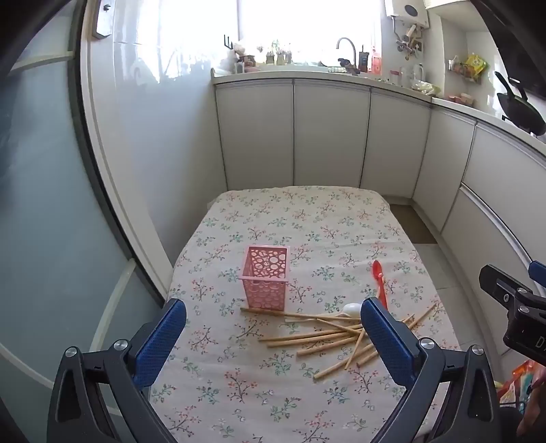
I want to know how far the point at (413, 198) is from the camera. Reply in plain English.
It's about 117.3 centimeters away.
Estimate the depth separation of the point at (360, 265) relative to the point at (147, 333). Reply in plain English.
Close to 39.0 centimeters.
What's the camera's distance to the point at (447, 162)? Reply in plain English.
About 77.0 centimeters from the camera.
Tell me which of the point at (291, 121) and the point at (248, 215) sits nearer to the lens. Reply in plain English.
The point at (248, 215) is in front.
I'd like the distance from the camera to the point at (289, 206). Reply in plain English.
Maybe 66.8 centimeters.
